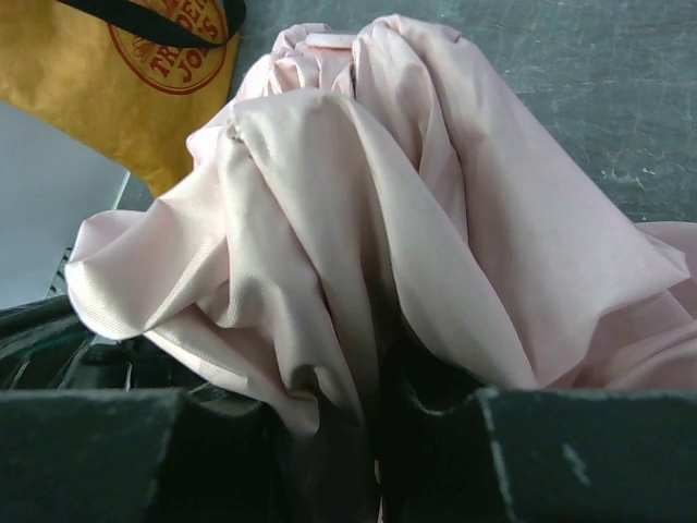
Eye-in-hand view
From the camera, how far is the spot at pixel 147,109? Round it. Answer: 51 centimeters from the camera.
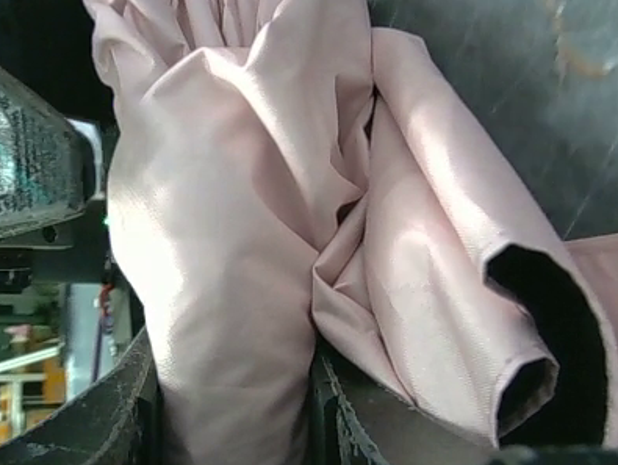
From the camera, how far is the spot at pixel 357,309? Round it. Answer: 11 centimeters from the camera.
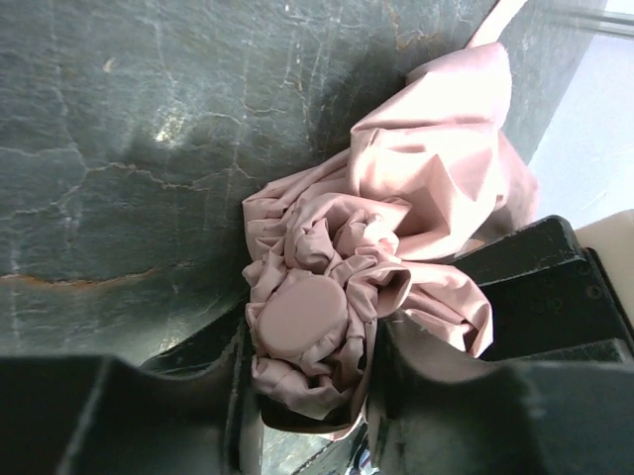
From the camera, how far is the spot at pixel 367,17? Round it. Answer: 13 centimeters from the camera.
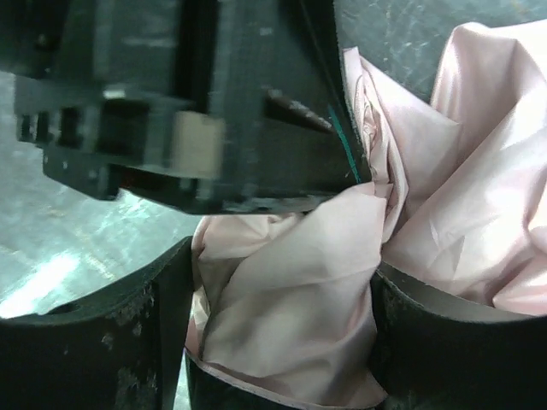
From the camera, how far is the spot at pixel 308,366? Round it. Answer: 10 centimeters from the camera.
